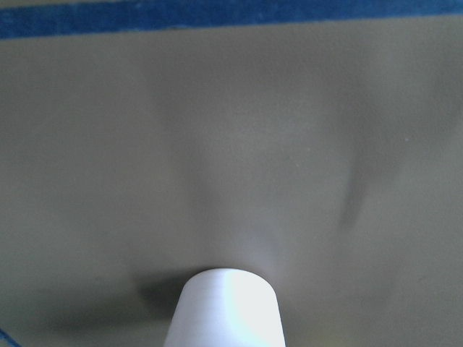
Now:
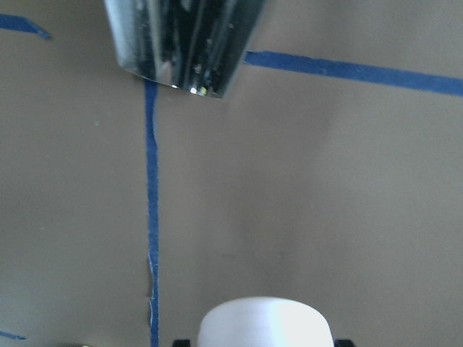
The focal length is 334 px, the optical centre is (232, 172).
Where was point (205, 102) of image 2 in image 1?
out of view
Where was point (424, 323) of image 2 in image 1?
[307, 316]
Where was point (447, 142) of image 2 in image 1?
[213, 107]
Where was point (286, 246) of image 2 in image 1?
[99, 271]
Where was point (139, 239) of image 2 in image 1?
out of view
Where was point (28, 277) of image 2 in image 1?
out of view
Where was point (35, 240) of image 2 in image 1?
out of view
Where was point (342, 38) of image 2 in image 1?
out of view
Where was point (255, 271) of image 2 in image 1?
[86, 300]
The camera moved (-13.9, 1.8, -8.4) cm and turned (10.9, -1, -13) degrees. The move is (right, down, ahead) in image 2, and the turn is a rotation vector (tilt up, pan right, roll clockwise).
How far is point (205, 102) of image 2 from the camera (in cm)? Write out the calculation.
In image 1: out of view, so can't triangulate
Depth ≈ 23.2 cm
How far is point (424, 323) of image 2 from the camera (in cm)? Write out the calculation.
In image 1: (307, 316)
Lens distortion: small
With the camera's turn undone = (307, 316) rotated by (-10.9, 1, 13) degrees = (276, 416)
Shift in x = 276 - 424 = -148 px
Pixels from centre = 276 - 232 = 44 px
Depth = (focal length × move right - pixels from centre × move ahead) / shift = (334 × (-13.9) - 44 × (-8.4)) / (-148) = (-4642.6 - (-369.6)) / (-148) = -4273 / (-148) = 28.9 cm
